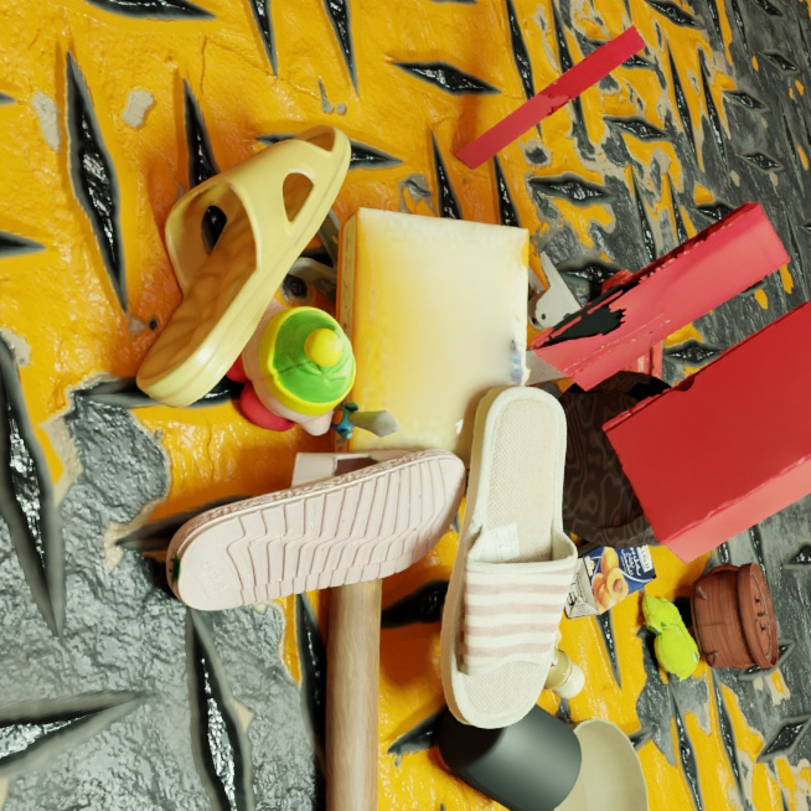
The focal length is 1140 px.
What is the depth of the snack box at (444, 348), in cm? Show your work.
Endpoints: (431, 216), (431, 448)
Real size ≈ 18.4 cm
Size in the image = 448 - 216 = 232 px
Distance from the camera = focal length · real size / size in the image = 1140 · 18.4 / 232 = 90.4 cm
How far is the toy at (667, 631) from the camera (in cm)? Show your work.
Endpoints: (657, 597), (685, 679)
Real size ≈ 9.4 cm
Size in the image = √((685 - 657)² + (679 - 597)²) = 87 px
Distance from the camera = focal length · real size / size in the image = 1140 · 9.4 / 87 = 123.2 cm
